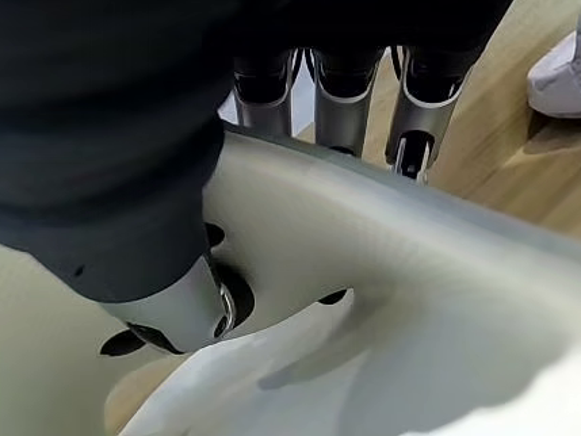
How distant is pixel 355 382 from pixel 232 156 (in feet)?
0.198

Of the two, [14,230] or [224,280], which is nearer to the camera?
[14,230]

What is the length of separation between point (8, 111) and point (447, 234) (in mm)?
74

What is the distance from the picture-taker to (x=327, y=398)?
10.3cm

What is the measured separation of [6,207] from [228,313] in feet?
0.191

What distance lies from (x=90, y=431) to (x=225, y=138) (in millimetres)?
110

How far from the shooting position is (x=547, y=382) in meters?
0.075

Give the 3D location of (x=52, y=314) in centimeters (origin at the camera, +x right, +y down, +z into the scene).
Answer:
(-5.7, 2.3, 10.3)

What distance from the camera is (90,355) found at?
11.6 cm

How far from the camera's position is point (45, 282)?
9.7 cm

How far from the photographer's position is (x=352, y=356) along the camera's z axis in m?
0.107

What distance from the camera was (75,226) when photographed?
0.062m

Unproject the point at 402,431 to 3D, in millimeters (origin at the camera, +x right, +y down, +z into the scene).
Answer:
(23, 43, 82)

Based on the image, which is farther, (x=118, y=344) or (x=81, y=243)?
(x=118, y=344)

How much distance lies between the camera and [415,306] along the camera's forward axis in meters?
0.093

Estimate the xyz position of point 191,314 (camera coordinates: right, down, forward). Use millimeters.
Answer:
(-22, 21, 93)

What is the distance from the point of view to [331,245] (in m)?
0.093

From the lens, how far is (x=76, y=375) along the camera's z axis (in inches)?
4.67

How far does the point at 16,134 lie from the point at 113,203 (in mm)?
15

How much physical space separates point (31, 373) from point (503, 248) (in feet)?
0.384

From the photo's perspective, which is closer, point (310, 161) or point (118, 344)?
point (310, 161)
